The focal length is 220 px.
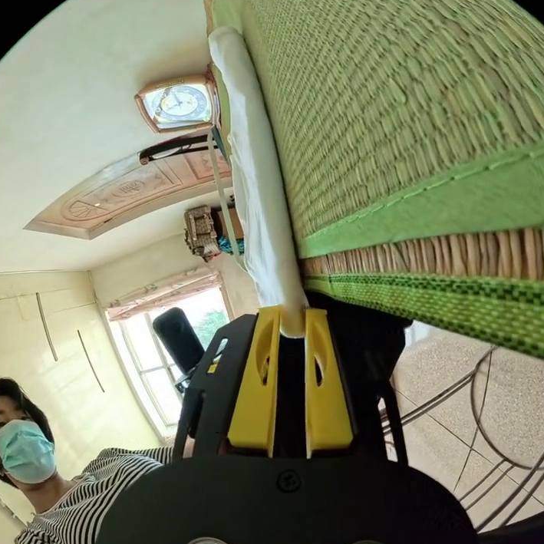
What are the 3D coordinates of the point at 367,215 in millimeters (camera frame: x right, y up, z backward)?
(41, 26, -89)

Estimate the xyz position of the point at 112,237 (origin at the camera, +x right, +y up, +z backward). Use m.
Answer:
(-2.332, 0.608, -2.725)

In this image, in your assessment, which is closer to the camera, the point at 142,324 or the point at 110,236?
the point at 110,236

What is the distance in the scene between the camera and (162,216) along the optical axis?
2.826 meters

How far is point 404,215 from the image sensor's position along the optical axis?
0.066 metres

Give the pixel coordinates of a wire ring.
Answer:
(533, 417)

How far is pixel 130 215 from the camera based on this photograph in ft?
8.226

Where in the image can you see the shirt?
[257, 171]

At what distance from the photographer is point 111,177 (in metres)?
1.629

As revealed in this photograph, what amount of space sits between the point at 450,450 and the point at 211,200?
3414 mm

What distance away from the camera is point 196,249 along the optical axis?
114.52 inches

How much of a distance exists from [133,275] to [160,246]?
74.6 centimetres

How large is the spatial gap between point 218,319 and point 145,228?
2004 mm

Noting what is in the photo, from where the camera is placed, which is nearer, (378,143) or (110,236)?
(378,143)

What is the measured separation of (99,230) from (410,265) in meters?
3.434

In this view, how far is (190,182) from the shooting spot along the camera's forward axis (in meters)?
2.450

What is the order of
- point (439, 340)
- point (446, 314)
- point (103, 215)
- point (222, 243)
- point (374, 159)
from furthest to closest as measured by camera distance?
point (222, 243) > point (103, 215) > point (439, 340) > point (374, 159) > point (446, 314)

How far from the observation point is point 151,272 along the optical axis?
362.8cm

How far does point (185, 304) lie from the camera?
3729 mm
